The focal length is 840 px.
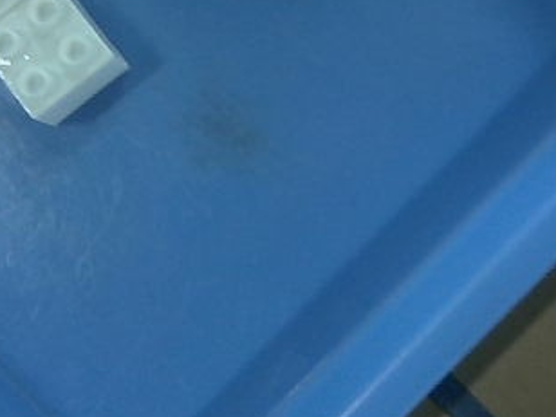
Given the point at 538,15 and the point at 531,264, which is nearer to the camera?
the point at 531,264

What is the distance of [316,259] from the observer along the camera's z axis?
27.6 cm

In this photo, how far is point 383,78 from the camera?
0.28 m

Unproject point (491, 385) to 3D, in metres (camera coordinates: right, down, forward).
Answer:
(0.069, 0.057, 0.271)

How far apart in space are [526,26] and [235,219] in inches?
4.54

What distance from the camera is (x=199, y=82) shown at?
0.919ft

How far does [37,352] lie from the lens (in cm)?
28.4

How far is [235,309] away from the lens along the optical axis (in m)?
0.28

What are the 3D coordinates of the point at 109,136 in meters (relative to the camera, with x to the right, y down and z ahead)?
(-0.056, -0.024, 0.283)

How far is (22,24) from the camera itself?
26.6 centimetres

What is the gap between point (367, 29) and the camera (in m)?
0.28

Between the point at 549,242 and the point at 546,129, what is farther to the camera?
the point at 546,129

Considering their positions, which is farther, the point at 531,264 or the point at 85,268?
the point at 85,268

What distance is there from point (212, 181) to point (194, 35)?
0.05 m

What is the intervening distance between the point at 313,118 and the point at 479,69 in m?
0.06

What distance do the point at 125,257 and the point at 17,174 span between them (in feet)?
0.15

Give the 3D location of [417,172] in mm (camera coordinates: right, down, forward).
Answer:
(46, -12, 273)

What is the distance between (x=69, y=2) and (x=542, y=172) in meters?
0.16

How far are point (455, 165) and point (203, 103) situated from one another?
8.6 cm

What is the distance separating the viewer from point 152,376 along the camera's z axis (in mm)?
280

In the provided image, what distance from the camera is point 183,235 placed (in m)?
0.28
